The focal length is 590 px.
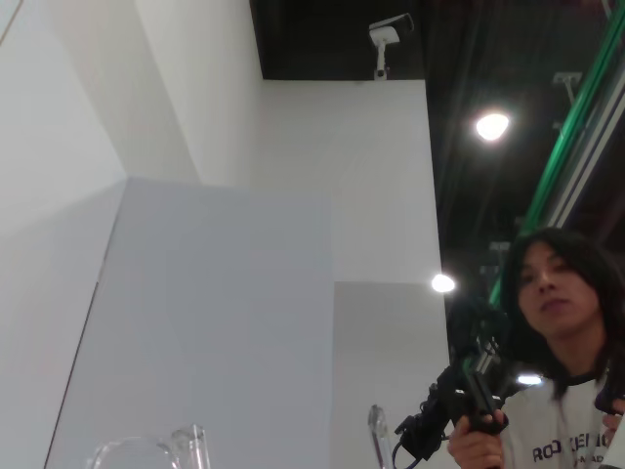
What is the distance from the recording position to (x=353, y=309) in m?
2.02

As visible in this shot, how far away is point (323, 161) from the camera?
2.40 metres

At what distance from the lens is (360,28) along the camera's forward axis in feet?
8.61

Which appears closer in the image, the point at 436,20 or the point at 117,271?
the point at 117,271

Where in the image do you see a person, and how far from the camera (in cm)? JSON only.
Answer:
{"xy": [558, 321], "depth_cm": 105.9}

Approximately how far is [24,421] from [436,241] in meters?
1.64

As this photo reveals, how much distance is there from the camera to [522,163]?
3.89 meters

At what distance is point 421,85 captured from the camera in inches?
104.30

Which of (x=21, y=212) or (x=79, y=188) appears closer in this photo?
(x=21, y=212)

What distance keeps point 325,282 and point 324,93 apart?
1787mm

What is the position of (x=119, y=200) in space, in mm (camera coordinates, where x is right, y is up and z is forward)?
(-333, 66, 1066)

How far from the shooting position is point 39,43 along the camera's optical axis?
805mm

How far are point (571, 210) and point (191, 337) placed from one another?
3.00 metres

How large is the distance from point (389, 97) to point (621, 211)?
7.364 feet

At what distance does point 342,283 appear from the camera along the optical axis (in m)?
2.07

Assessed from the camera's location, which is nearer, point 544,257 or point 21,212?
point 21,212

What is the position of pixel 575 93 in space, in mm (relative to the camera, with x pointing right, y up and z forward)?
(1534, 825, 3423)

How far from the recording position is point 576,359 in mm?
1055
